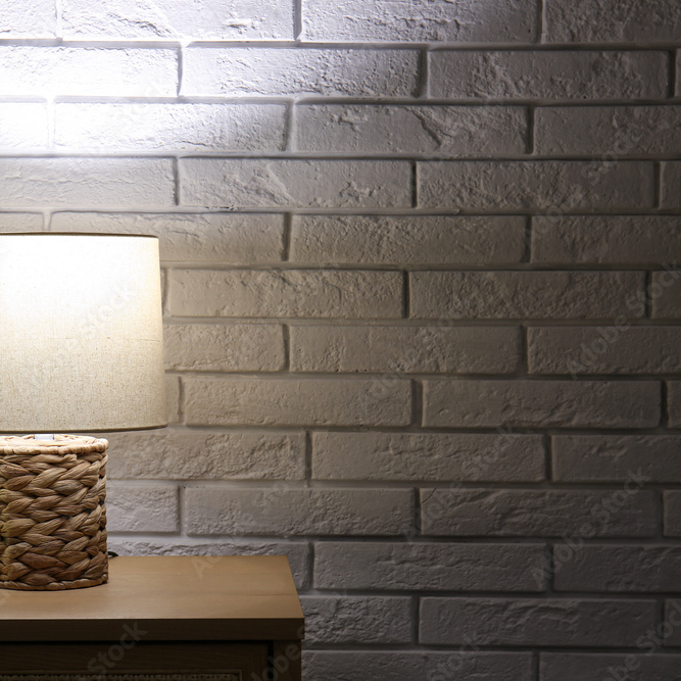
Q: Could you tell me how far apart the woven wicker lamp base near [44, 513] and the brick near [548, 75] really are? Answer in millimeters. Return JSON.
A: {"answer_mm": 833}
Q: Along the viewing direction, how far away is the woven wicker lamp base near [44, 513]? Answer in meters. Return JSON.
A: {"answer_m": 1.543}
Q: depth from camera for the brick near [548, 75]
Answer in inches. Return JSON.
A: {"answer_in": 68.9}
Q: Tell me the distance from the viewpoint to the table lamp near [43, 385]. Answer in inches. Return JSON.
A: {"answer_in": 58.2}
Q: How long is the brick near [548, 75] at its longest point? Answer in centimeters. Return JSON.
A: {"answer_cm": 29.7}
